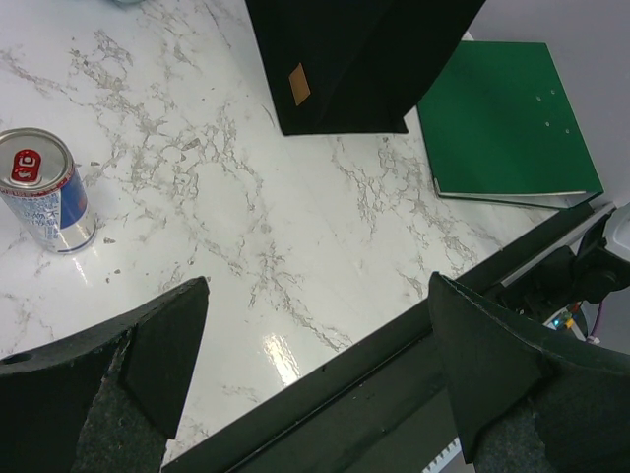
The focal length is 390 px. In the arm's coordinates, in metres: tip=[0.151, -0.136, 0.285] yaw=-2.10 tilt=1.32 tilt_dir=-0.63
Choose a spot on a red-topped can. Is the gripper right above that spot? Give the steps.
Red-topped can: at (42, 189)
Spot straight below the gripper: (219, 361)
Offset right in the image ≈ -0.147 m
Offset up in the image ≈ 0.093 m
Image right, in the arm's axes = (cos(yaw), sin(yaw)) = (cos(-2.10), sin(-2.10)) = (-0.505, -0.863)
Image up, in the arm's axes = (-sin(yaw), cos(yaw)) = (0.863, -0.505)
Move = offset right × image right + offset up × image up = -0.147 × (-0.505, -0.863) + 0.093 × (0.863, -0.505) = (0.154, 0.080) m
Goal = tip + move = (0.151, -0.136) + (0.154, 0.080) = (0.305, -0.056) m
Length of the move = √(0.154² + 0.080²) = 0.174 m
Lined up (within 0.02 m)? 0.174 ≥ 0.02, so no
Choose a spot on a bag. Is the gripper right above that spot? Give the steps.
Bag: at (350, 64)
Spot straight below the gripper: (219, 361)
Offset right in the image ≈ 0.086 m
Offset up in the image ≈ 0.287 m
Image right, in the arm's axes = (cos(yaw), sin(yaw)) = (cos(-2.10), sin(-2.10)) = (-0.505, -0.863)
Image up, in the arm's axes = (-sin(yaw), cos(yaw)) = (0.863, -0.505)
Move = offset right × image right + offset up × image up = 0.086 × (-0.505, -0.863) + 0.287 × (0.863, -0.505) = (0.204, -0.219) m
Goal = tip + move = (0.151, -0.136) + (0.204, -0.219) = (0.355, -0.355) m
Length of the move = √(0.204² + (-0.219)²) = 0.299 m
Lined up (within 0.02 m)? 0.299 ≥ 0.02, so no
